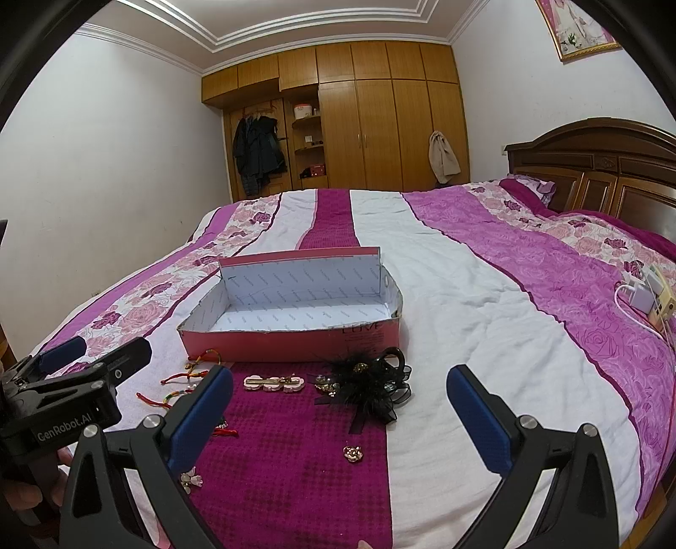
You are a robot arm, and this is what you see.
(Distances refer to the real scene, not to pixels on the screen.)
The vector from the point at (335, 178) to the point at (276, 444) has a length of two hundred sixty-nine centimetres.
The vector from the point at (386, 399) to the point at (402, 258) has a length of forty-two centimetres.
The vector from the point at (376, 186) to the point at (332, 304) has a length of two hundred forty-five centimetres.
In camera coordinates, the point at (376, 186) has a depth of two hundred fifty-four centimetres.
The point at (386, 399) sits twenty centimetres from the camera.
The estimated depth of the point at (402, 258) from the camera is fifty-seven centimetres.
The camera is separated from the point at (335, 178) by two hundred fifty-three centimetres.
